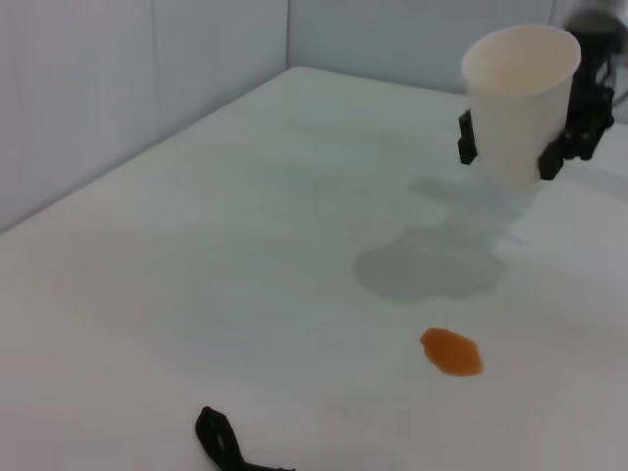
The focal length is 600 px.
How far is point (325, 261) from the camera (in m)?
0.48
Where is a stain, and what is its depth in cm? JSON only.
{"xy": [454, 353], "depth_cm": 40.0}
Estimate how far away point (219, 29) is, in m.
0.72
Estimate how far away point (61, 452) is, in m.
0.31
